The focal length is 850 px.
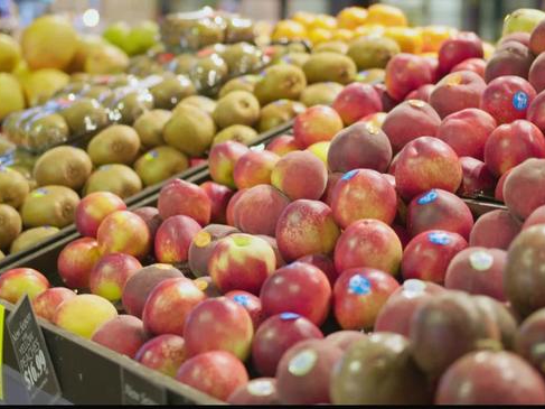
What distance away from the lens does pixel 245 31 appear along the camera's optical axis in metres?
3.74

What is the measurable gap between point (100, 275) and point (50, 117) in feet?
3.55

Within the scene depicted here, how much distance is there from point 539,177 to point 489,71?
0.74m

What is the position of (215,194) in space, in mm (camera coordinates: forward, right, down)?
(2325, -156, -28)

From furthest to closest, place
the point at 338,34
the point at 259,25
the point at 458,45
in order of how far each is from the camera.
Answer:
1. the point at 259,25
2. the point at 338,34
3. the point at 458,45

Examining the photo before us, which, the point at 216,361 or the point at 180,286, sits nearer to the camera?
the point at 216,361

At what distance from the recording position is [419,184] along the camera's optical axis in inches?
71.7

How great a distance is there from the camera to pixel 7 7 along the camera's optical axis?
24.7ft

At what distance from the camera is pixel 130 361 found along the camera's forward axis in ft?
4.83

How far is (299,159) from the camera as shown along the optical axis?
1987 mm

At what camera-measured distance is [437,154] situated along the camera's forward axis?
5.94 ft

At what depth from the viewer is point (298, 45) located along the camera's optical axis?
11.6ft

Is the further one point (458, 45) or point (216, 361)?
point (458, 45)

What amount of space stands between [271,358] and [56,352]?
52 centimetres

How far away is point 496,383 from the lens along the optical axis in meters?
0.99

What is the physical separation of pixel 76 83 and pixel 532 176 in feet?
7.67

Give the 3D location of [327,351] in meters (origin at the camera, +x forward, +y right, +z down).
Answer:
(1.26, 0.08, 0.22)

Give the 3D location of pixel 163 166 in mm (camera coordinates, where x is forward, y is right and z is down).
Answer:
(2689, -344, -121)

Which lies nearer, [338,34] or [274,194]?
[274,194]

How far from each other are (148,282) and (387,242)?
0.53 meters

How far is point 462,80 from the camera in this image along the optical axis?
89.7 inches

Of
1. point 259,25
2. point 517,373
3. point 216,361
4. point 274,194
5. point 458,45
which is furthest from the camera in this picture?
point 259,25

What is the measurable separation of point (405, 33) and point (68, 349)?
217cm
